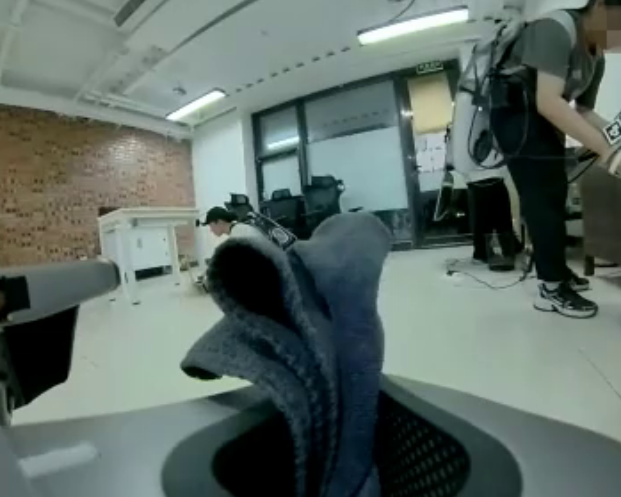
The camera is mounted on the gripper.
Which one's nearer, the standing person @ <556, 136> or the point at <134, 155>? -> The standing person @ <556, 136>, it seems.
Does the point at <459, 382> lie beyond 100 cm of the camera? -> no
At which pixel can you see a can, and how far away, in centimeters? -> This photo doesn't show any can.
